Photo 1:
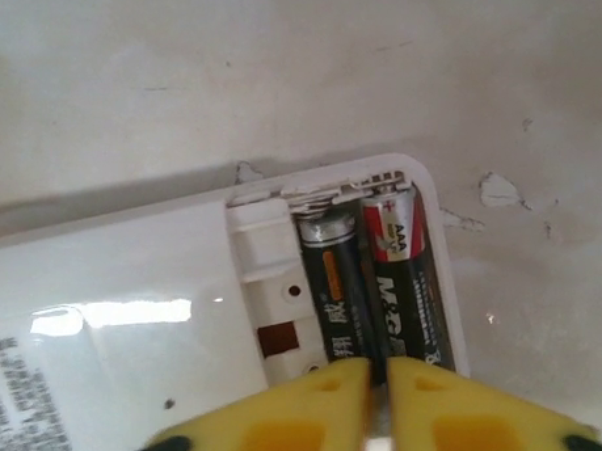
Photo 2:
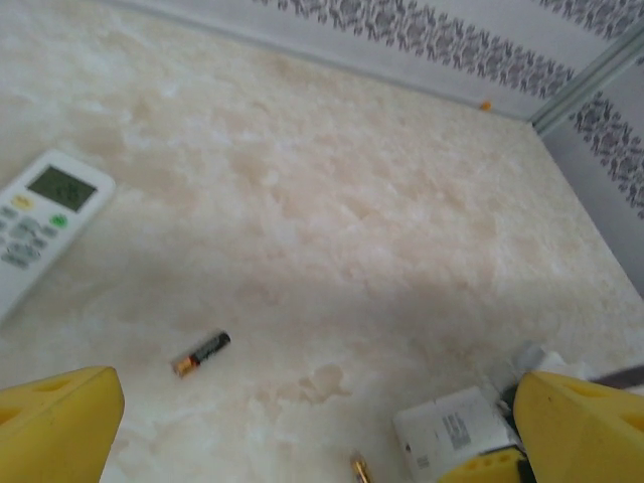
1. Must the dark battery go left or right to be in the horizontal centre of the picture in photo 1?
left
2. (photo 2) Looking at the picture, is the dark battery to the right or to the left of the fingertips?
left
